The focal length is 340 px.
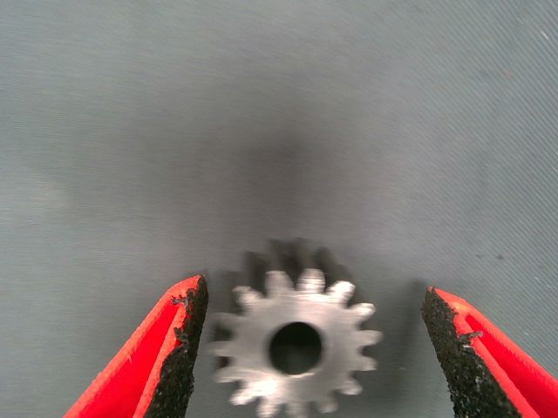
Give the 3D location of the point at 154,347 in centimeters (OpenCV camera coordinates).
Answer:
(-2.7, 2.8, 7.1)

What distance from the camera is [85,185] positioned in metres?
0.092

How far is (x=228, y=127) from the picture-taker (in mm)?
92

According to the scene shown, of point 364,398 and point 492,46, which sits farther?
point 364,398

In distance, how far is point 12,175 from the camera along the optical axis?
0.090 meters

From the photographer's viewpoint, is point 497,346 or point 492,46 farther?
point 492,46

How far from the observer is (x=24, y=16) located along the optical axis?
0.082 meters

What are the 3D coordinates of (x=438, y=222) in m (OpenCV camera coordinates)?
(0.047, 0.003, 0.104)

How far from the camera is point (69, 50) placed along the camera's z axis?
0.277 feet

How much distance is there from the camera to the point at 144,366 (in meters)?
0.066

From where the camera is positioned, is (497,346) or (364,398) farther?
(364,398)

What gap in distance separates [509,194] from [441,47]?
0.050 m

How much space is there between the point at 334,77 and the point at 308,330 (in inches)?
2.66

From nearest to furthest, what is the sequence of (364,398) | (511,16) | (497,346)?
1. (497,346)
2. (511,16)
3. (364,398)

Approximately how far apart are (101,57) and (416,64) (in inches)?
3.29

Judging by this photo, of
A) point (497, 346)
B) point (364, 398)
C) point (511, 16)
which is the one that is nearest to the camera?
point (497, 346)

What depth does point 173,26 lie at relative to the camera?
0.086 metres

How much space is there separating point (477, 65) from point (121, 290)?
0.121 metres

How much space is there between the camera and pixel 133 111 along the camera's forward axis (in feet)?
0.292

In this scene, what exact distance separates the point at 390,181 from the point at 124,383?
8.2cm

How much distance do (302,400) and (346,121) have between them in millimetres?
74

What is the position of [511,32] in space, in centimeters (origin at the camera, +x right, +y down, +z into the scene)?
(6.3, -5.1, 9.4)

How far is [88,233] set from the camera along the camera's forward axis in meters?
0.095
